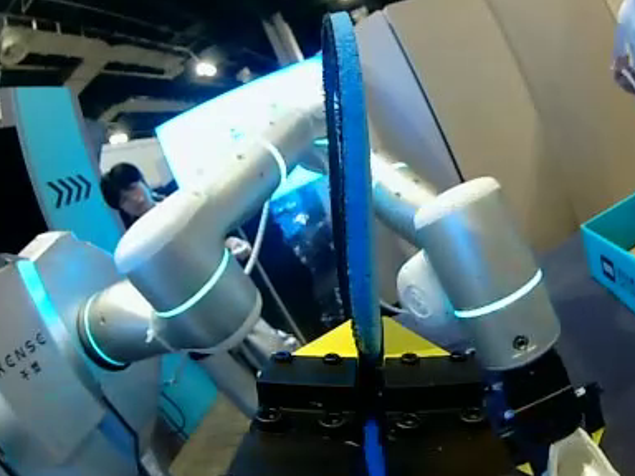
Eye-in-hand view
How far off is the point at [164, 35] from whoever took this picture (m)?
3.47 m.
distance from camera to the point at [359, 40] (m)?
1.70 m.
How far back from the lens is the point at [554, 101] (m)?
1.60 m.
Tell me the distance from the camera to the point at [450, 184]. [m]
1.77 m.
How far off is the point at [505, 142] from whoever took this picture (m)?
1.68 m.
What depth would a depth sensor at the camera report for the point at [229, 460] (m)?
1.80 m.
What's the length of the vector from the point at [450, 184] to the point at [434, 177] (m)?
0.10 m.
